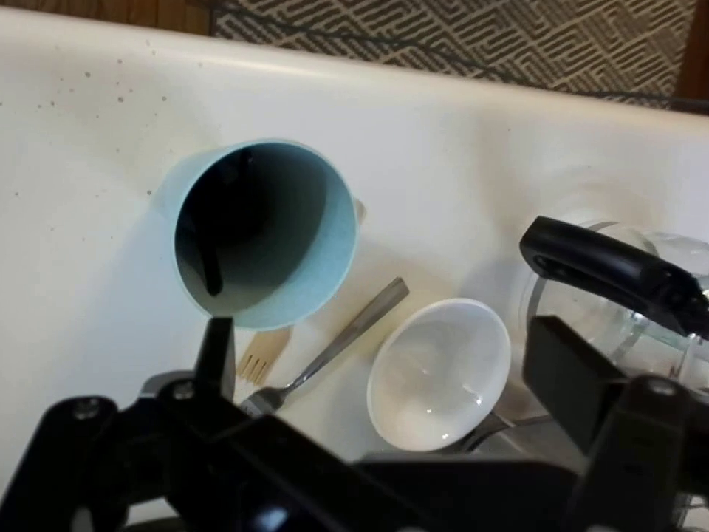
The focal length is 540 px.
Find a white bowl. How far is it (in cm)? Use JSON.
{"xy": [441, 375], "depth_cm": 46.2}
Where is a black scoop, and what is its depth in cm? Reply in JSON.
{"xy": [211, 270], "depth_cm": 31.9}
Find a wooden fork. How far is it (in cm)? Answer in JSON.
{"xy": [264, 355], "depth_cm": 39.7}
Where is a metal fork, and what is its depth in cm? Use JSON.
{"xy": [349, 329], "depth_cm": 41.8}
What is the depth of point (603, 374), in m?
0.126
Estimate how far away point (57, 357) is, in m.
0.349
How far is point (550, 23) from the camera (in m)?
1.503
